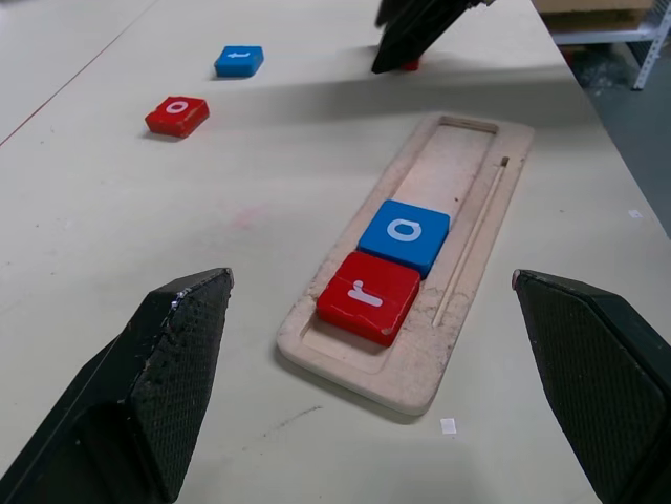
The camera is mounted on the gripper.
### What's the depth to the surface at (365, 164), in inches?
~9.1 inches

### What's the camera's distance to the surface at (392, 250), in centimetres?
~17.1 centimetres

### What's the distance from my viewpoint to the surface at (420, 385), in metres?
~0.141 metres

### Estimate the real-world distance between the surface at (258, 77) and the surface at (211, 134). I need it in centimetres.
~7.7 centimetres

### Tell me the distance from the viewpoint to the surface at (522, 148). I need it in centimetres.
~22.4 centimetres

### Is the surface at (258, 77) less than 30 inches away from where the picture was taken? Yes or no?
yes

